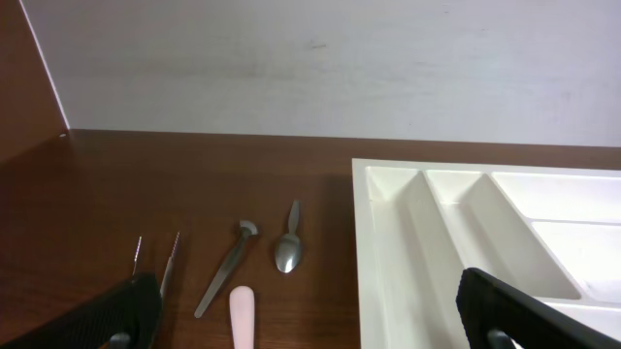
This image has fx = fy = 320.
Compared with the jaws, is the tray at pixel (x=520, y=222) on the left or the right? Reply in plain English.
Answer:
Measured against the claw, the tray lies right.
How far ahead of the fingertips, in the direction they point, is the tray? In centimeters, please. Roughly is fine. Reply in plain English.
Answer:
The tray lies ahead of the gripper tips, along the gripper axis, by 20 centimeters.
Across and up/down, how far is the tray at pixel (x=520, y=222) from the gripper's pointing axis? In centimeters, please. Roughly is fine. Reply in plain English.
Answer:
Aligning the claw with the tray at pixel (x=520, y=222) in the gripper frame takes 22 centimeters right and 12 centimeters down.
